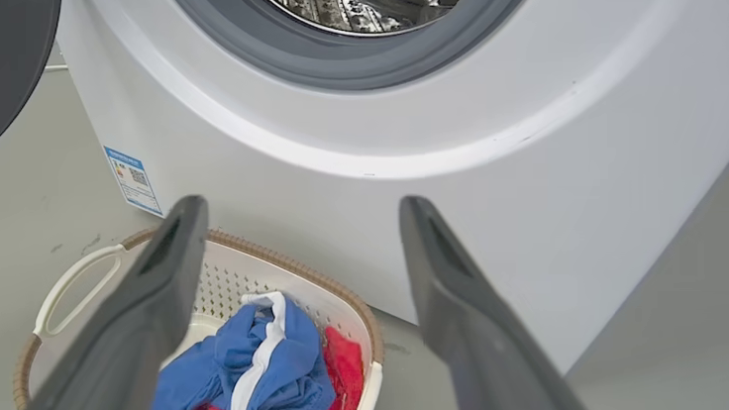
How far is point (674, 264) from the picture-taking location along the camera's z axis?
72.2 centimetres

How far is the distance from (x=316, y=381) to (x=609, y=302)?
25.9 cm

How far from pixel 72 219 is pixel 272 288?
40.7cm

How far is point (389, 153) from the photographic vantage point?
0.440 m

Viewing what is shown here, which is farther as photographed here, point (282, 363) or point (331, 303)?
point (331, 303)

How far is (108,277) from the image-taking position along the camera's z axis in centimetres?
47.9

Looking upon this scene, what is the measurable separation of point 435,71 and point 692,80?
157 mm

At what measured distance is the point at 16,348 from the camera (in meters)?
0.558

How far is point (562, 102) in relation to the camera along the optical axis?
345 millimetres

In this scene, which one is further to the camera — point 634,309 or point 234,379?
point 634,309

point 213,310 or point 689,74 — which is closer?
point 689,74

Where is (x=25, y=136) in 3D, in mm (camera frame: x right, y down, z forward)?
(-645, -130, 844)

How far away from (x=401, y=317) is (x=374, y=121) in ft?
0.878

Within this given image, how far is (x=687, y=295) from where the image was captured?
69.3 centimetres

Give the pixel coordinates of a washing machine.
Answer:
(457, 129)

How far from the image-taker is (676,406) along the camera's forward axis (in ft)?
1.933

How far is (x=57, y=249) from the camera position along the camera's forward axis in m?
0.671

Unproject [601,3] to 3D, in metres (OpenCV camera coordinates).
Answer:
(0.137, -0.118, 0.299)
